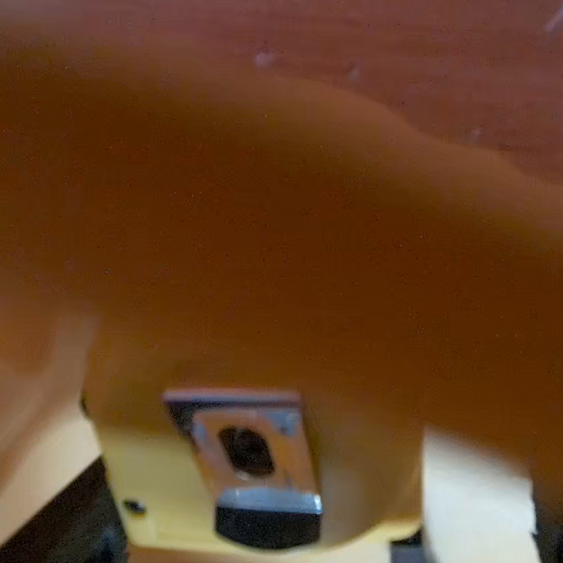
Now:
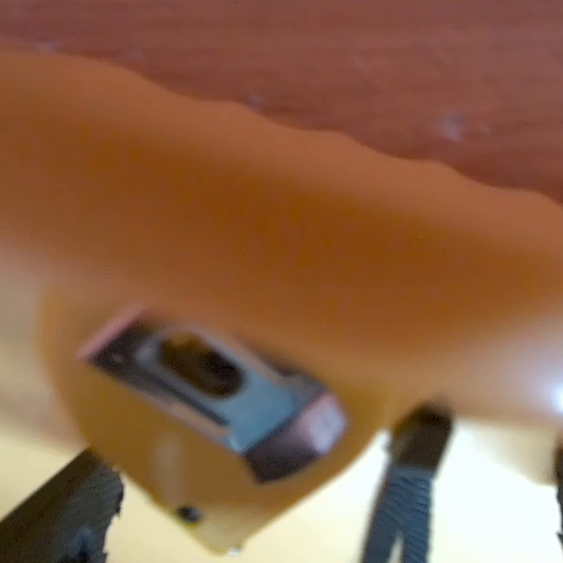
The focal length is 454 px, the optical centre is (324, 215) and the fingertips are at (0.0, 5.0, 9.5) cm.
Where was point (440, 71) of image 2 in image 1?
out of view
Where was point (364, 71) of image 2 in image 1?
out of view
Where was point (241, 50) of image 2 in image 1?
[467, 82]
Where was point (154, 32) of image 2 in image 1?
[383, 54]
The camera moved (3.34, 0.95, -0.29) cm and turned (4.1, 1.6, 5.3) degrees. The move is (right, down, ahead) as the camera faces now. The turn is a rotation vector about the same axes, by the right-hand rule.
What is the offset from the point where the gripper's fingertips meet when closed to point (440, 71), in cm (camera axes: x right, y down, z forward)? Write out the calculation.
In image 1: out of view, so can't triangulate
Estimated depth ≈ 7.6 cm
Right of the camera = (x - centre x) * depth / focal length = (440 - 324) * 7.6 / 454 = 1.9 cm
Down from the camera = (y - centre y) * depth / focal length = (71 - 215) * 7.6 / 454 = -2.4 cm
From the fingertips = (right, down, depth) - fingertips = (1.9, -2.4, 7.6) - (0.0, 5.0, 9.5) = (1.9, -7.4, -1.9) cm
Between the fingers? no
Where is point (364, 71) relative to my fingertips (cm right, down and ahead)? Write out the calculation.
In image 1: out of view, so can't triangulate
Estimated depth ≈ 7.6 cm
Right of the camera = (x - centre x) * depth / focal length = (364 - 324) * 7.6 / 454 = 0.7 cm
Down from the camera = (y - centre y) * depth / focal length = (71 - 215) * 7.6 / 454 = -2.4 cm
From the fingertips = (right, down, depth) - fingertips = (0.7, -2.4, 7.6) - (0.0, 5.0, 9.5) = (0.7, -7.4, -1.9) cm
Between the fingers? no
